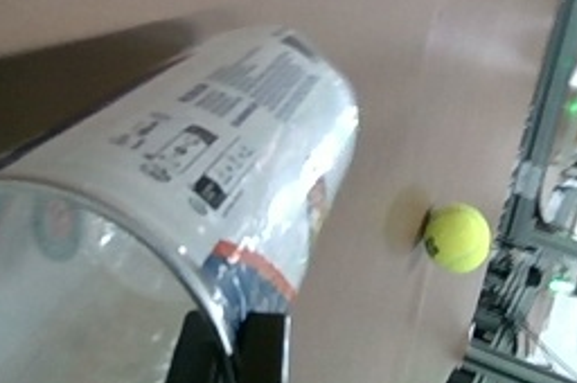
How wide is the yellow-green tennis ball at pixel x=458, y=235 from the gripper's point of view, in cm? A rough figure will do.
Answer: Roughly 7 centimetres.
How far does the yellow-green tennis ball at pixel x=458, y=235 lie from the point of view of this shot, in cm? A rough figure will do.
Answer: I'd say 87 centimetres.
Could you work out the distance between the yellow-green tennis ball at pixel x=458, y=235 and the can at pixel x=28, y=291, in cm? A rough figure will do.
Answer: Around 68 centimetres, point to point.
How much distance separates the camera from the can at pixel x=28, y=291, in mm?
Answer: Its depth is about 241 millimetres.
